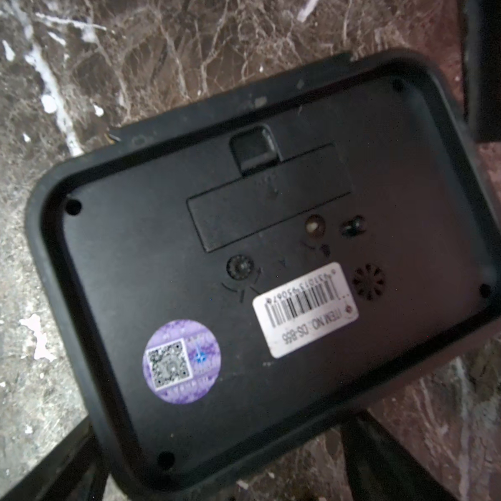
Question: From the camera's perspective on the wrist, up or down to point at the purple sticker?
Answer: Shift up.

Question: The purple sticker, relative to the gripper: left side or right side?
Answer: The answer is left.

